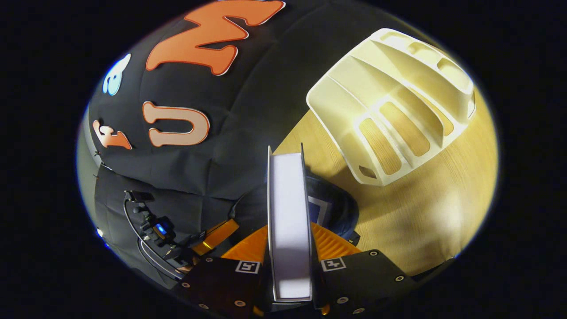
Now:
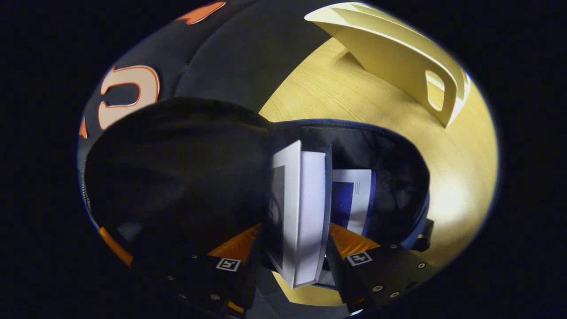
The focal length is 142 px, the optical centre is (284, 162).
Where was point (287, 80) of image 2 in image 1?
[304, 120]
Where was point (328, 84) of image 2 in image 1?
[327, 135]
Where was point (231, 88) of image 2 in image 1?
[263, 125]
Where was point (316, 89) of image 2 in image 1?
[320, 137]
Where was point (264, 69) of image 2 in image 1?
[286, 113]
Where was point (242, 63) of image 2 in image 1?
[270, 110]
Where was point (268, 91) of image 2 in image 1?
[290, 126]
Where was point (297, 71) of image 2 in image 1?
[311, 114]
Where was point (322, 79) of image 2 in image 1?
[324, 128]
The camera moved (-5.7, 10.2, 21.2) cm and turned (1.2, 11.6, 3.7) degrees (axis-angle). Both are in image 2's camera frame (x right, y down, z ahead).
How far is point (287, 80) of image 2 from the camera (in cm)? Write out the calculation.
In image 1: (304, 120)
Lens distortion: too large to triangulate
Depth by eye ≈ 39.0 cm
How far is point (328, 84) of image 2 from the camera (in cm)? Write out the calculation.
In image 1: (327, 135)
Lens distortion: too large to triangulate
Depth by eye ≈ 27.1 cm
